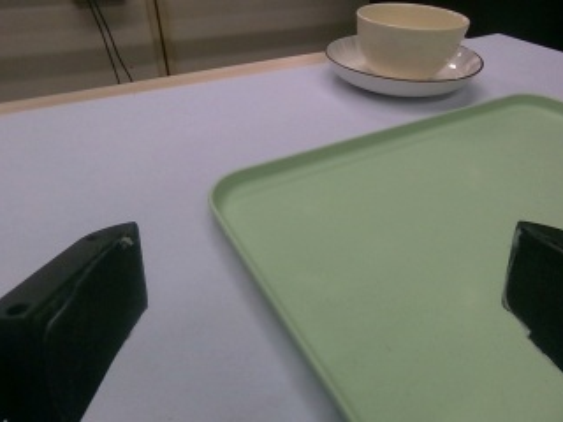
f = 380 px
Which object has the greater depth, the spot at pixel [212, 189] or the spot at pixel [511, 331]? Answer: The spot at pixel [212, 189].
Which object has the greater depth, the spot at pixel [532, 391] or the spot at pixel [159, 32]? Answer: The spot at pixel [159, 32].
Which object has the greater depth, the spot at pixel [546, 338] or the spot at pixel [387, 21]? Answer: The spot at pixel [387, 21].
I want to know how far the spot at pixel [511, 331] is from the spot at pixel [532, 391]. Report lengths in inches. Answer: About 1.2 in.
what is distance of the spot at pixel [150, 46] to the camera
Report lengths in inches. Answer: About 56.9 in.
